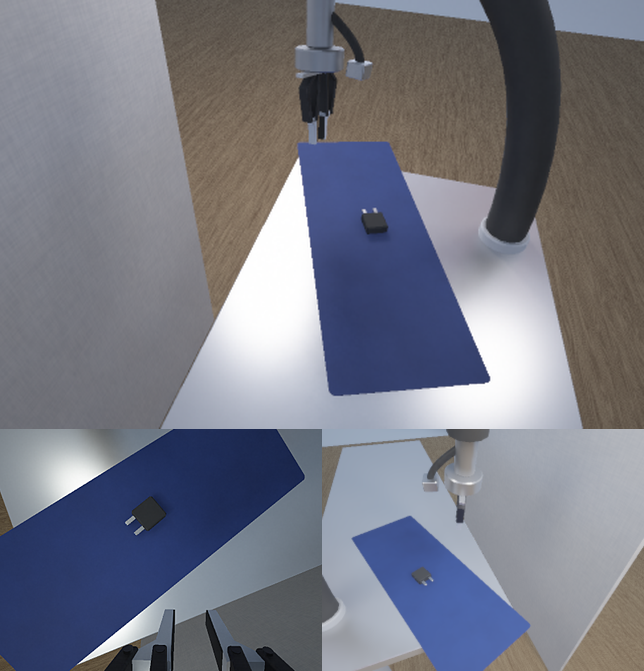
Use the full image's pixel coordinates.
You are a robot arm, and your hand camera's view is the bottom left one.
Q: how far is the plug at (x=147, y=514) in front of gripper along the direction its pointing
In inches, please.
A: Around 5.9 inches
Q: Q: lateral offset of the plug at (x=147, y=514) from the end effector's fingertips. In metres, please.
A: Left: 0.060 metres
